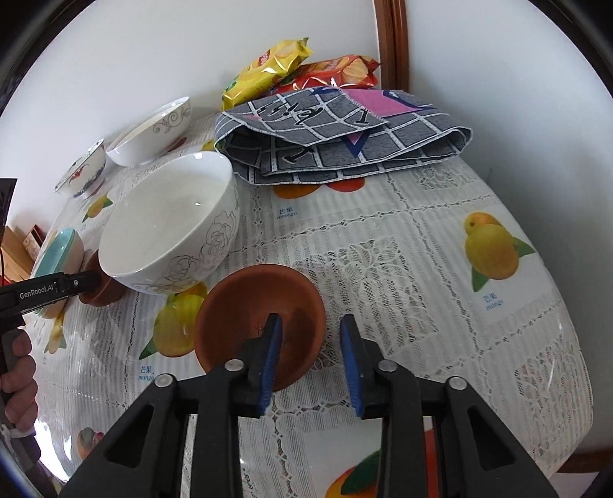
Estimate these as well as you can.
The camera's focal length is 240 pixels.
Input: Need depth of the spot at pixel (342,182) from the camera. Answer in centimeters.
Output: 20.5 cm.
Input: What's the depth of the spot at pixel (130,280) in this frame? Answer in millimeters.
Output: 109 mm.
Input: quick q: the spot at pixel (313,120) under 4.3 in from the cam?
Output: No.
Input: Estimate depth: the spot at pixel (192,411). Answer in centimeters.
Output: 6.2 cm.
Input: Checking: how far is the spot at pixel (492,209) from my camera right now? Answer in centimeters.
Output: 16.6 cm.
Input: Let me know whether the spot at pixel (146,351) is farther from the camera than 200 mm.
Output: No.
